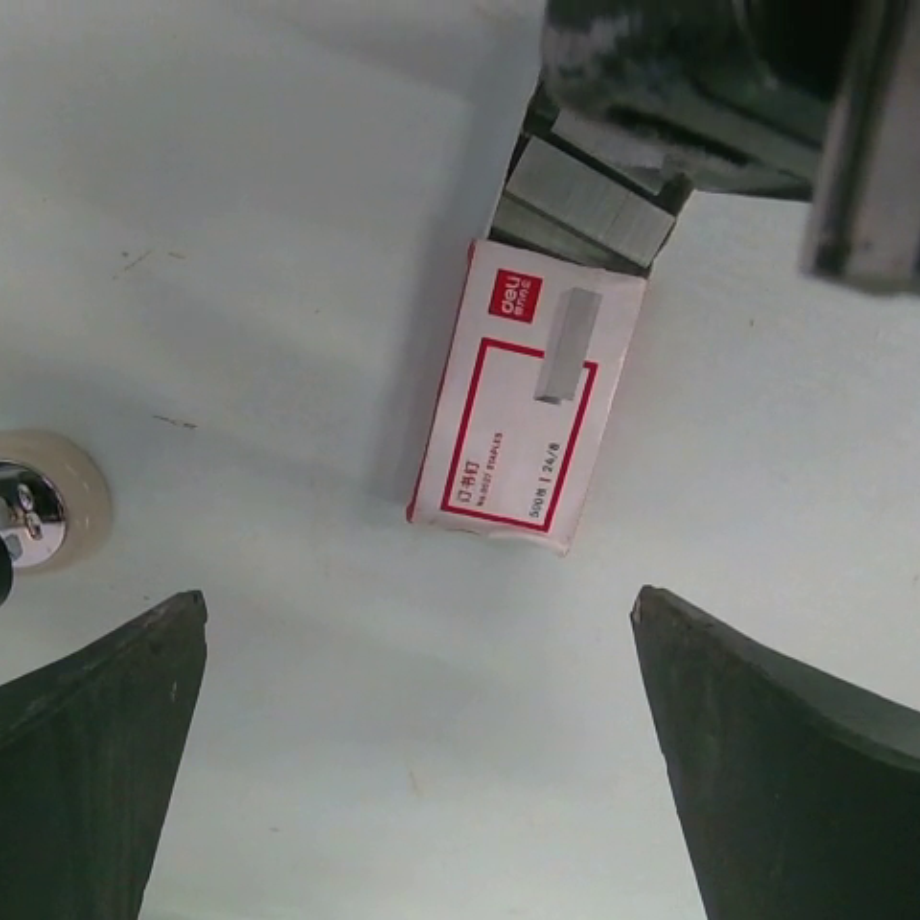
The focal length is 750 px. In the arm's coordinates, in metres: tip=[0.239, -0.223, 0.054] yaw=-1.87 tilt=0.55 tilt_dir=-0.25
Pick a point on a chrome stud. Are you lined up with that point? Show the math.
Chrome stud: at (29, 503)
Going straight down, the gripper lands at: (424, 494)
Gap right in the image ≈ -0.097 m
Gap up in the image ≈ -0.002 m
Image right, in the arm's axes = (cos(yaw), sin(yaw)) = (cos(-1.87), sin(-1.87)) = (-0.295, -0.956)
Image up, in the arm's axes = (-sin(yaw), cos(yaw)) = (0.956, -0.295)
Move = gap right × image right + gap up × image up = -0.097 × (-0.295, -0.956) + (-0.002) × (0.956, -0.295) = (0.027, 0.093) m
Target = tip + move = (0.239, -0.223) + (0.027, 0.093) = (0.266, -0.130) m
Length of the move = √(0.027² + 0.093²) = 0.097 m
Lined up (within 0.02 m)? 0.097 ≥ 0.02, so no
